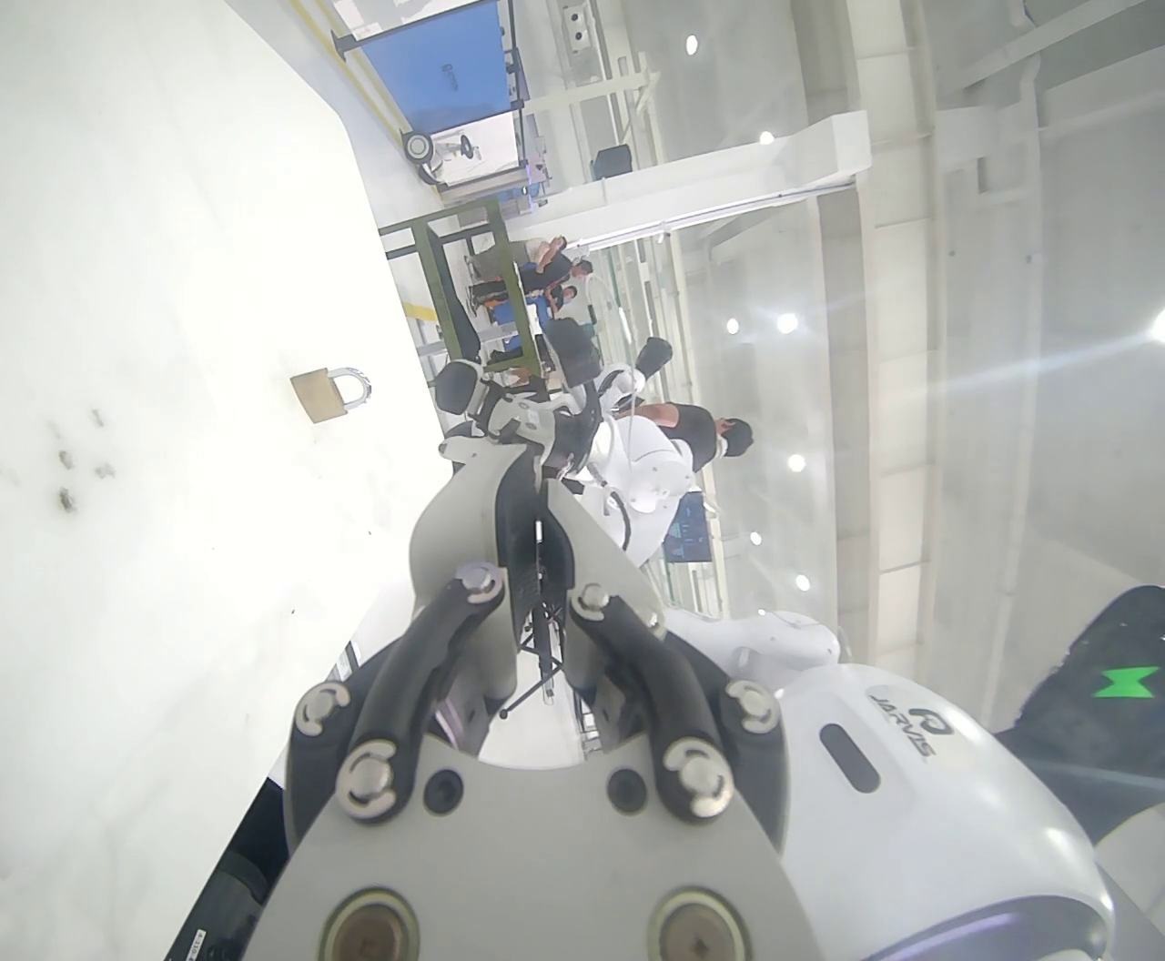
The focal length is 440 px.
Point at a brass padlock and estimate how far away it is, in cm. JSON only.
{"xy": [317, 391], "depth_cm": 38.2}
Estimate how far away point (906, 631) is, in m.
4.040
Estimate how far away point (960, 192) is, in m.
2.704
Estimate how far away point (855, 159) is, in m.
2.792
